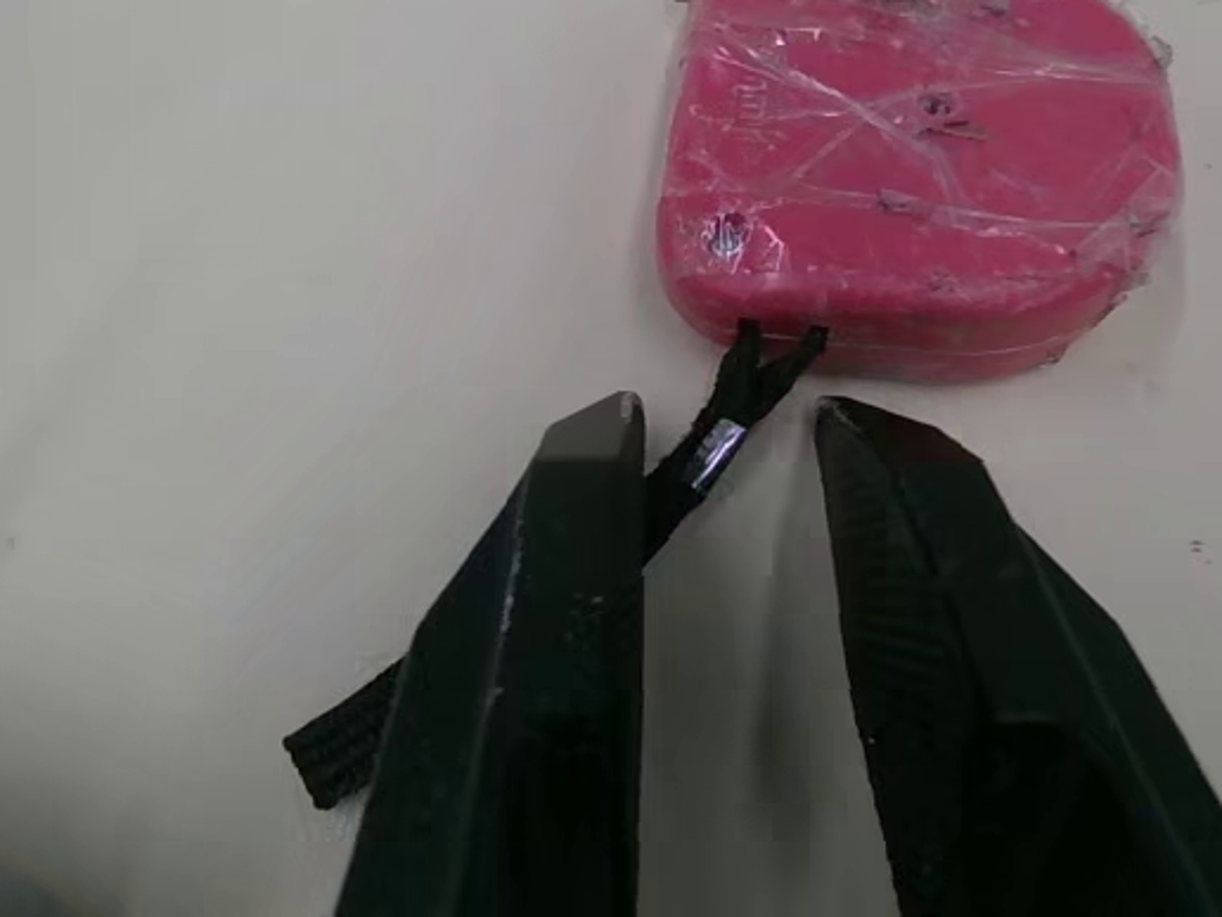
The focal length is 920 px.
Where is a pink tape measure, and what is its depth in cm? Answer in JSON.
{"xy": [922, 145], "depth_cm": 10.2}
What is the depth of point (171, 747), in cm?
8.7
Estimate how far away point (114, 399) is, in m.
0.107
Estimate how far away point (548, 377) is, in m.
0.106
